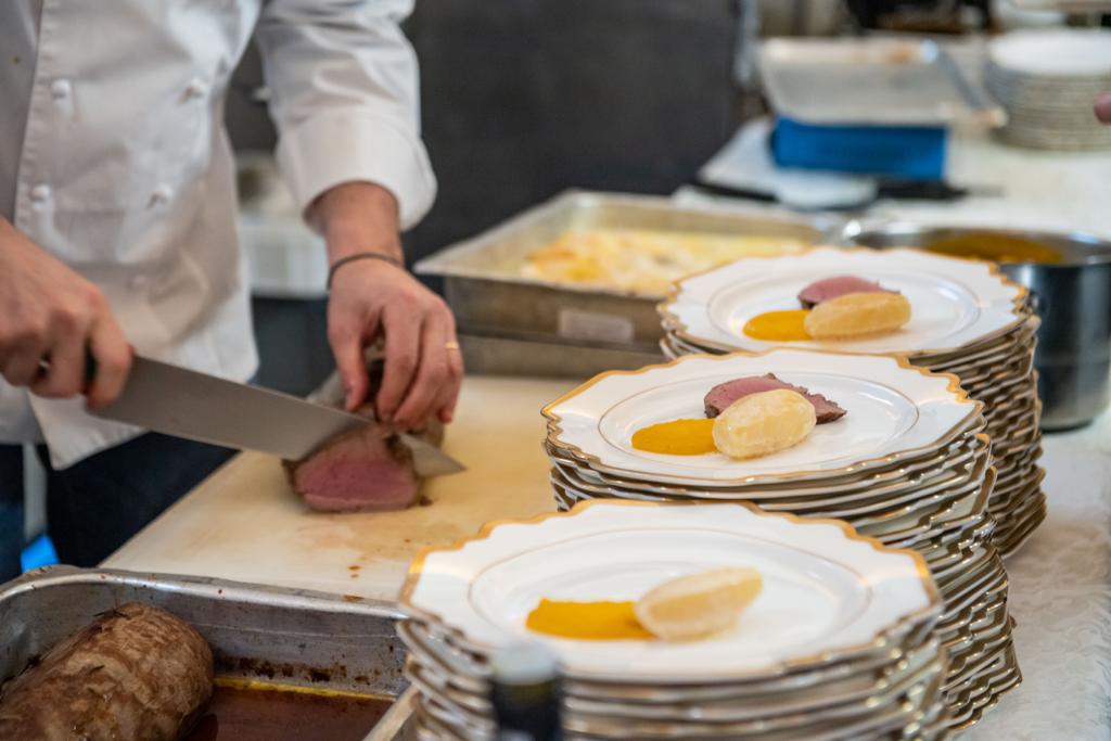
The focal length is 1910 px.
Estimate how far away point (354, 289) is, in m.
1.323
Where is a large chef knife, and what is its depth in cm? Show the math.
Pixel: (242, 414)
Endpoints: (96, 411), (462, 468)
Apparent size = √((462 - 96)² + (468 - 411)²) = 370 px
Physical size ≈ 23.5 cm
Depth = focal length · physical size / apparent size = 1910 · 23.5 / 370 = 121.3 cm
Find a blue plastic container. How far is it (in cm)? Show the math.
Pixel: (864, 148)
Endpoints: (773, 141), (943, 154)
Apparent size = √((943 - 773)² + (154 - 141)²) = 170 px
Physical size ≈ 18.3 cm
Depth = focal length · physical size / apparent size = 1910 · 18.3 / 170 = 205.6 cm
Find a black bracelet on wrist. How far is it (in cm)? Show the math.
Pixel: (361, 257)
Endpoints: (328, 270), (400, 260)
Apparent size = √((400 - 328)² + (270 - 260)²) = 73 px
Physical size ≈ 5.2 cm
Depth = focal length · physical size / apparent size = 1910 · 5.2 / 73 = 136.1 cm
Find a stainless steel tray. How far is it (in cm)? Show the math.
Pixel: (564, 305)
Endpoints: (448, 294), (838, 221)
Apparent size = √((838 - 448)² + (294 - 221)²) = 397 px
Physical size ≈ 31.3 cm
Depth = focal length · physical size / apparent size = 1910 · 31.3 / 397 = 150.6 cm
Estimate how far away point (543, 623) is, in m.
0.852
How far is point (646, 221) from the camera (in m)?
1.793
